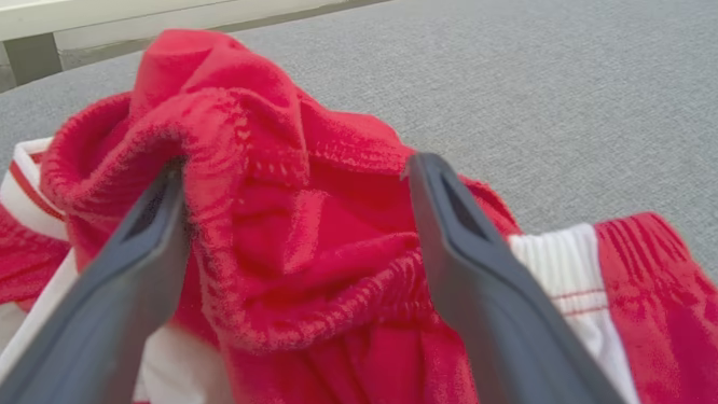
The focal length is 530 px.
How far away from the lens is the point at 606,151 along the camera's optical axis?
0.888 feet

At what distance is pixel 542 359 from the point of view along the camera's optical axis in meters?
0.07

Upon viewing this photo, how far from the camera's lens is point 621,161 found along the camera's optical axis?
0.27 metres

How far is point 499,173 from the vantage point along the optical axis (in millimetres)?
246

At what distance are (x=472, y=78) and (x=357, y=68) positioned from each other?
6.3 cm

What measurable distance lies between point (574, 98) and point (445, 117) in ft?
0.26

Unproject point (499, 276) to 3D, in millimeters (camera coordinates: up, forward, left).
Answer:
(-11, 84, -20)

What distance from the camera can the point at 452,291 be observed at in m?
0.09

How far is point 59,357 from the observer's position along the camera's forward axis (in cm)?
6.5

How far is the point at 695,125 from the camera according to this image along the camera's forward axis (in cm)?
29.9

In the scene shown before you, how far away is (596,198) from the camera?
24.7 cm

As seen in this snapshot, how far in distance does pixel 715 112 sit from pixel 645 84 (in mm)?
37

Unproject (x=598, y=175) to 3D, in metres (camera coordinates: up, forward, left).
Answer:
(0.013, 0.258, -0.109)

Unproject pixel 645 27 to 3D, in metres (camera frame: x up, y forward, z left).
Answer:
(0.118, 0.367, -0.192)

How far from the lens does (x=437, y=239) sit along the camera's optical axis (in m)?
0.09

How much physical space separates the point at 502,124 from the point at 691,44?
0.19 metres

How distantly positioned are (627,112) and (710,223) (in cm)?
7.2
